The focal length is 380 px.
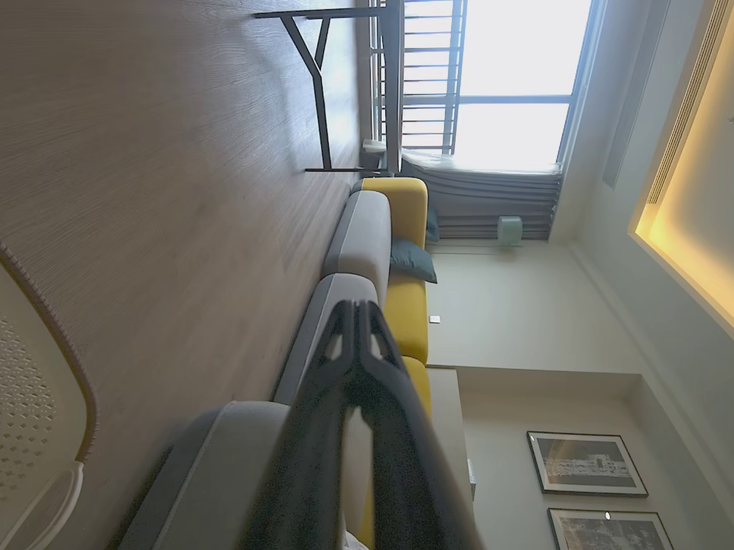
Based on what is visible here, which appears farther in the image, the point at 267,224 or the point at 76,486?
the point at 267,224

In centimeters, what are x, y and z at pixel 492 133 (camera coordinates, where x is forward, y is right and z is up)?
(330.8, 113.5, 128.9)

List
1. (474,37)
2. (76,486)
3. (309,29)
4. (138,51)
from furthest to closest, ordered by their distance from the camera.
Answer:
(474,37) → (309,29) → (138,51) → (76,486)

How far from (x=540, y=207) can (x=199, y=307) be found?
328.3 centimetres

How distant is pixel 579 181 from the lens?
10.538 feet

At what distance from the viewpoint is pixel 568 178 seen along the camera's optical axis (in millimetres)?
3208

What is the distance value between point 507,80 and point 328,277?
2479 mm

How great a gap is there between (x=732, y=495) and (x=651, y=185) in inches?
70.89

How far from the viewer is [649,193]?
7.892 ft

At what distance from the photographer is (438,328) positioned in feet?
8.574

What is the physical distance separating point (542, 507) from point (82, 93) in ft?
7.949

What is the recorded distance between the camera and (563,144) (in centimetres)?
322.4

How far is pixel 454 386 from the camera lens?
7.252ft

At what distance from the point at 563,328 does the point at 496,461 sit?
1.081 meters

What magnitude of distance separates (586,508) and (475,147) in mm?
2816

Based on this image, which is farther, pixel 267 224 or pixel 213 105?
pixel 267 224

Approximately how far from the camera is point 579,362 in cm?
239.0

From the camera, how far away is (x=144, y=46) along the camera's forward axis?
669 mm

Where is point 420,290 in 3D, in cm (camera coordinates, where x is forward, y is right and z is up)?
(254.2, 36.0, -10.2)

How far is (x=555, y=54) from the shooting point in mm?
2922

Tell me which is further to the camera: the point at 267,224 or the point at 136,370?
the point at 267,224

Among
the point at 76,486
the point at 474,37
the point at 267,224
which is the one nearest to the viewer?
the point at 76,486

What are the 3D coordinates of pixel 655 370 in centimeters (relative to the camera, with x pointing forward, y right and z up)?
(233.5, 183.8, -60.7)
